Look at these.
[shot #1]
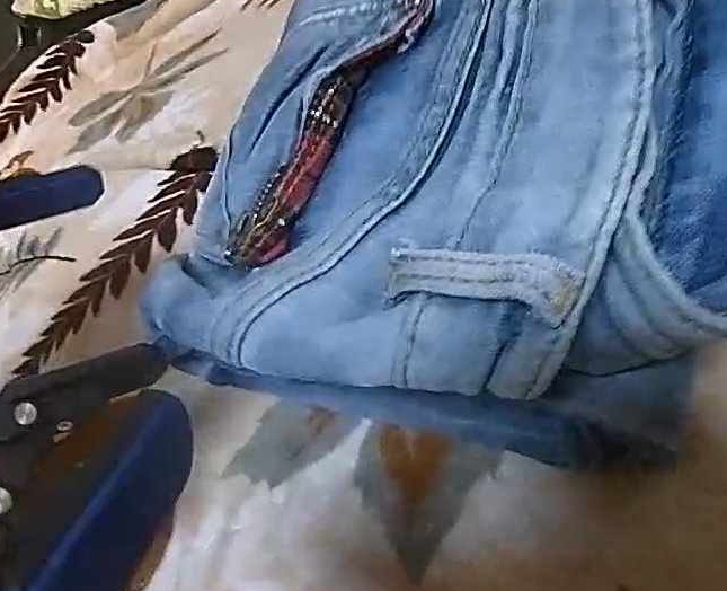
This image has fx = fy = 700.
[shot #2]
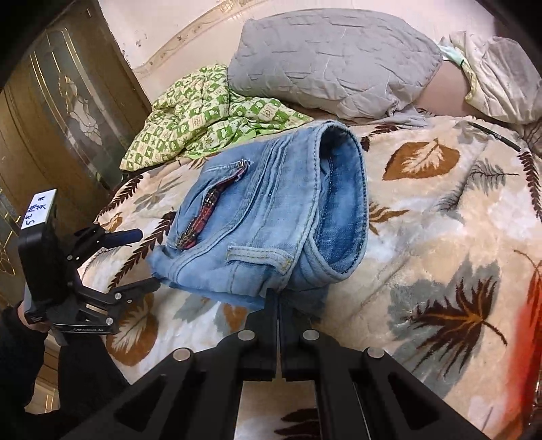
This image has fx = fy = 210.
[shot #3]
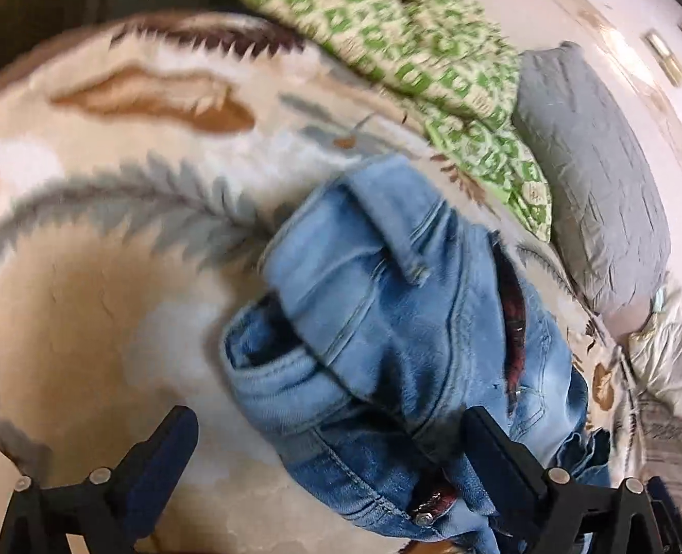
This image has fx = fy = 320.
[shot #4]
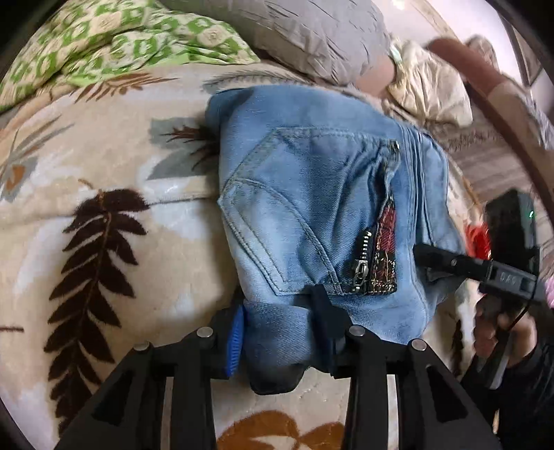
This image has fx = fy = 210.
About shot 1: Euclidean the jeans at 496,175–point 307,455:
12.2 cm
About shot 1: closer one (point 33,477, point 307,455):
point 33,477
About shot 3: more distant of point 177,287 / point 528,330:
point 528,330
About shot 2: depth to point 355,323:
14.5 cm
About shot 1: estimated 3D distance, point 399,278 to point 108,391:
9.7 cm
